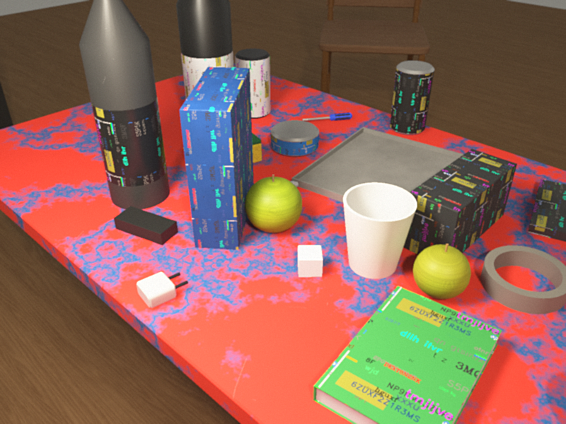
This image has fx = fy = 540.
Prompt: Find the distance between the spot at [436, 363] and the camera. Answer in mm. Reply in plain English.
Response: The depth is 522 millimeters.

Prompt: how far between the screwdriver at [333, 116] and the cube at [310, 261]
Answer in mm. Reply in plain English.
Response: About 474 millimeters, straight-line.

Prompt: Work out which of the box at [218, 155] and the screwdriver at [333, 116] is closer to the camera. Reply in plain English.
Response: The box is nearer.

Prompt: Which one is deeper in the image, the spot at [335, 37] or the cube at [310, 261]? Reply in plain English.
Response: It's the spot at [335, 37].

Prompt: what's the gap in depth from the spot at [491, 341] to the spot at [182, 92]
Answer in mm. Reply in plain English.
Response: I'd say 644 millimeters.

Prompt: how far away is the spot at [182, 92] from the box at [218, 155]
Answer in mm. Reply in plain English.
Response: It's about 608 millimeters.

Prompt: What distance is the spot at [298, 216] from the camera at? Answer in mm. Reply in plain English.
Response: Estimated at 723 millimeters.

